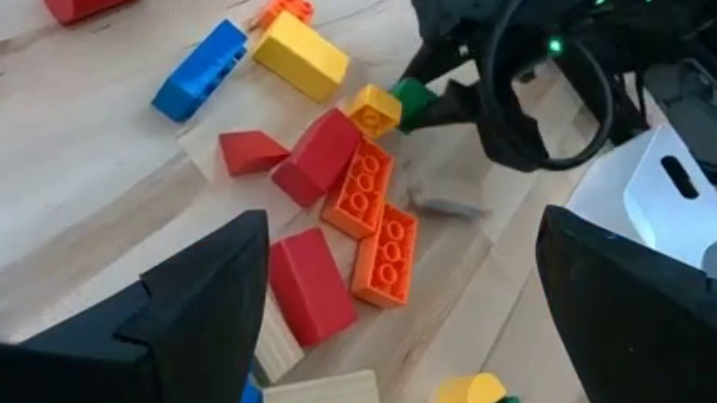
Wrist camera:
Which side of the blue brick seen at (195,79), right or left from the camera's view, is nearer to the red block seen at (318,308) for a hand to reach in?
right

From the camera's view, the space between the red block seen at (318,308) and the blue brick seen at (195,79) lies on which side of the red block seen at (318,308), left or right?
left

